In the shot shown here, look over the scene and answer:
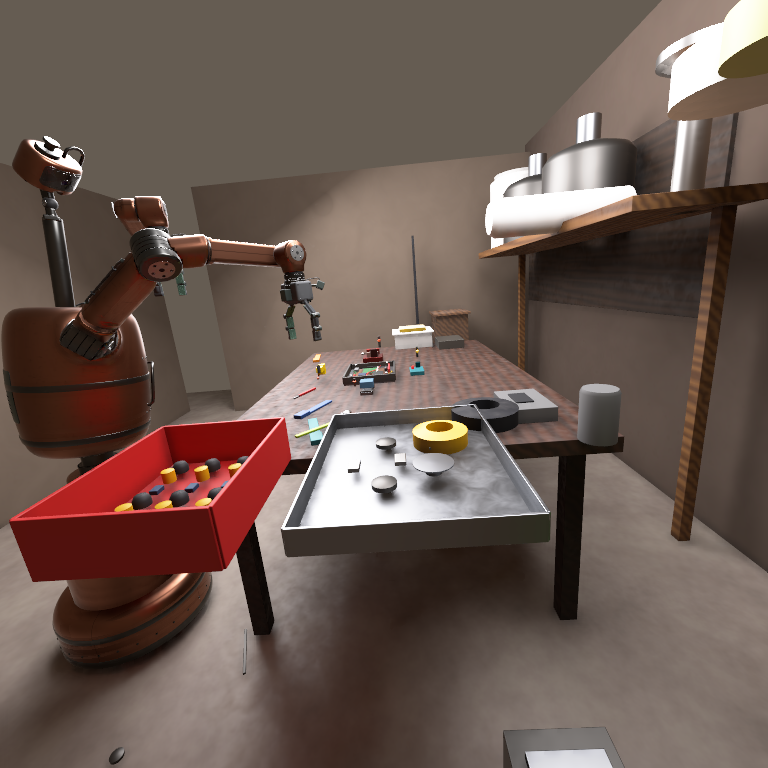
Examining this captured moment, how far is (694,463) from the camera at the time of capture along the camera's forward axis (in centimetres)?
155.7

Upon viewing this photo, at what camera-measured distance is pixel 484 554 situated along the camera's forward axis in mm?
1682

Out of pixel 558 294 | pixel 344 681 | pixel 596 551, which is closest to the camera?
pixel 344 681

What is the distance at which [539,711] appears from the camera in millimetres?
1062

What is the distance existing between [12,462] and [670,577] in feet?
11.80

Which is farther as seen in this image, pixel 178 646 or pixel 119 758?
pixel 178 646

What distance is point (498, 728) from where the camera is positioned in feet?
3.38

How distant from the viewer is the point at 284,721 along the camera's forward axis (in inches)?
43.07

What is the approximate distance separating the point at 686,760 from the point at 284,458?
127.6 centimetres

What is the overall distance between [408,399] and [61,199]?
3230 mm

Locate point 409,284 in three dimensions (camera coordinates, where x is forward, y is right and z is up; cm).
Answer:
(378.4, 26.0, 101.5)

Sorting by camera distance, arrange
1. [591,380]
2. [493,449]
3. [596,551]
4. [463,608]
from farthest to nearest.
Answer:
[591,380] → [596,551] → [463,608] → [493,449]

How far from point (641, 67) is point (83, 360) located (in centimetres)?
285.8

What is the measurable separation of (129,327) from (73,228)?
2.52 meters

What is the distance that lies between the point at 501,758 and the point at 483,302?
3.45 metres

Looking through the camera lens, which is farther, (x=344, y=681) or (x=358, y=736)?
(x=344, y=681)

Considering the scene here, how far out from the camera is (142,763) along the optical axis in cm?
102.4

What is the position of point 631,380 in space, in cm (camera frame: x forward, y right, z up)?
(221.3, 147.6, 2.1)

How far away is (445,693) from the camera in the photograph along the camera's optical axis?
113.0cm

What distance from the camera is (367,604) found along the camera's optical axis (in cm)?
147.2

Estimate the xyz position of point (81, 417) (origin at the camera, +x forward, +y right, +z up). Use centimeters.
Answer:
(115.7, -94.4, -10.4)

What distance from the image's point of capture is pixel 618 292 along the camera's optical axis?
2.24 metres

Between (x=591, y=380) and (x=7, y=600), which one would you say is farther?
(x=591, y=380)
